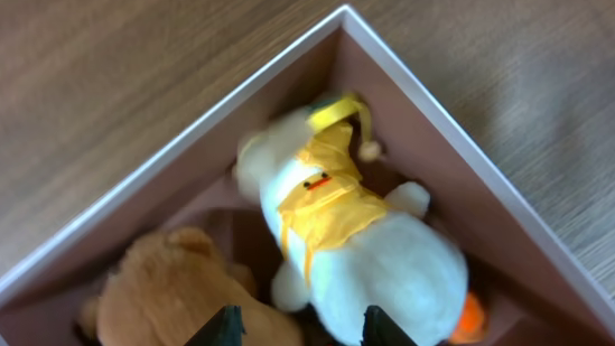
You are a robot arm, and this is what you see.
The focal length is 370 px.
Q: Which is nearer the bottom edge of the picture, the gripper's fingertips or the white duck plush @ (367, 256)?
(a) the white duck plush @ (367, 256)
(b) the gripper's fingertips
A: b
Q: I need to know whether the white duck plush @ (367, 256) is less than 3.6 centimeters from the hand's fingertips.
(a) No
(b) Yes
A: a
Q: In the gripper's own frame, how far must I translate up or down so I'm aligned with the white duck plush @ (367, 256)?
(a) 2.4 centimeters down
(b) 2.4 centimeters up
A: a
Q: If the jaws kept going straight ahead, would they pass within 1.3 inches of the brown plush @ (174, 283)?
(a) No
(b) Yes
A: a
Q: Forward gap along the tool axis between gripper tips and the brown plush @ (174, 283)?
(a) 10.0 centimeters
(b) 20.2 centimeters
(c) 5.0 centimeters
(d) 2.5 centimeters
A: c
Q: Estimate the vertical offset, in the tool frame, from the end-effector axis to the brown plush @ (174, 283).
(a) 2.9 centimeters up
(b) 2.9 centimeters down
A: b
